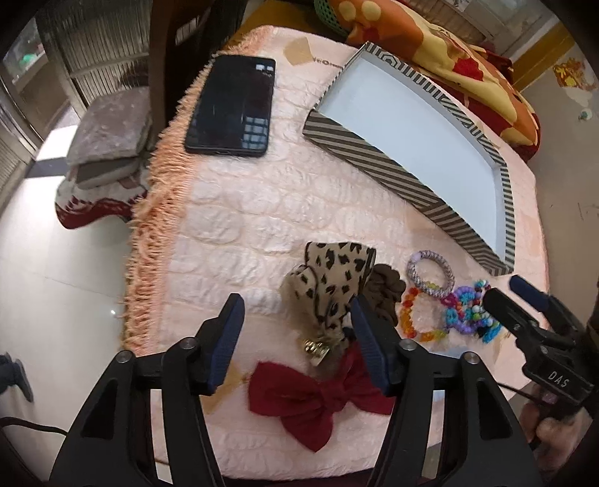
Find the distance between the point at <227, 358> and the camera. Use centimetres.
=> about 8.1 centimetres
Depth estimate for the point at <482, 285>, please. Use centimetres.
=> about 22.0 centimetres
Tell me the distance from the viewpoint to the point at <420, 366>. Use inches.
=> about 2.4 inches
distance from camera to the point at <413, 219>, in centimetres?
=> about 21.7 centimetres
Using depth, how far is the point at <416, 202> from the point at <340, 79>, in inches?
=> about 7.3 inches
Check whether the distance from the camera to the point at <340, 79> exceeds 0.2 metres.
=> yes
